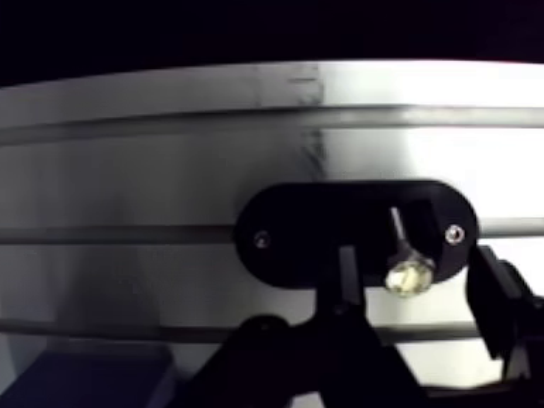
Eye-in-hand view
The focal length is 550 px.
> Checking: how far is the surface at [543, 150] from the black oval holder plate at [290, 233]?
That's roughly 12cm.
> the depth at the black oval holder plate at [290, 233]?
23cm from the camera.
> What's the straight distance from the surface at [541, 40] over to the surface at [89, 228]?
It's about 23cm.
> Can you measure the surface at [382, 79] to the surface at [240, 112]?
Looks like 6cm.
> distance camera the surface at [541, 40]
About 21cm from the camera.
> From the camera, how far is the surface at [89, 228]?
It's about 25cm away.
